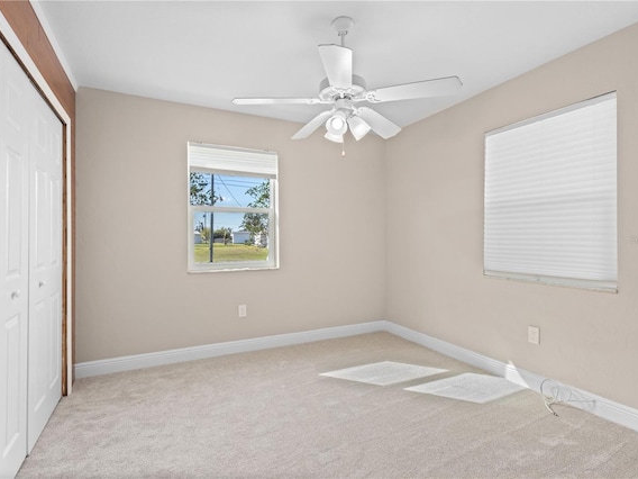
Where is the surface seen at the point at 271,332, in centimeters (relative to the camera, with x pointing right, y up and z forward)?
(-50, -97, 390)

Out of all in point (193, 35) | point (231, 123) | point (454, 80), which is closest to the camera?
point (454, 80)

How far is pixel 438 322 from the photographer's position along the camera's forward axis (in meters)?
3.80

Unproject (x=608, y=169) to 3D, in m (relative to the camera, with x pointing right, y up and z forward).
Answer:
(1.87, 0.45, 2.46)

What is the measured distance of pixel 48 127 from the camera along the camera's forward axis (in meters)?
2.30

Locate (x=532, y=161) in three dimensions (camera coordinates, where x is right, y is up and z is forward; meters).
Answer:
(1.65, 0.60, 2.93)

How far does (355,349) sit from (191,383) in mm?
1657

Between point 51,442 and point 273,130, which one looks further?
point 273,130

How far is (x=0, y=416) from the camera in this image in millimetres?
1579

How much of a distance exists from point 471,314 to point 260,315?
6.69 ft

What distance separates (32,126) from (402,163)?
11.2 ft

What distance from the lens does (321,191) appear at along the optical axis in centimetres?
419

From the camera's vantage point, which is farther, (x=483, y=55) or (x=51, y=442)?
(x=483, y=55)

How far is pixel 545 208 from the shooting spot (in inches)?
112

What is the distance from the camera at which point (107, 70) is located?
2.80 m

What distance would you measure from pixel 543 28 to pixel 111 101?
3273 mm

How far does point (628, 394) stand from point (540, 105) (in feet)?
6.67

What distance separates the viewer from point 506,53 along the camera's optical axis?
104 inches

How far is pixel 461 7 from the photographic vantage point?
2130mm

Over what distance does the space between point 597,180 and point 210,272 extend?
3.18 meters

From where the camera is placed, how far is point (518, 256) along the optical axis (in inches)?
120

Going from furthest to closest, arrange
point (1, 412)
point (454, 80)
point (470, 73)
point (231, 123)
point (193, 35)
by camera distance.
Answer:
point (231, 123)
point (470, 73)
point (193, 35)
point (454, 80)
point (1, 412)

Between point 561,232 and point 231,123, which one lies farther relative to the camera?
point 231,123
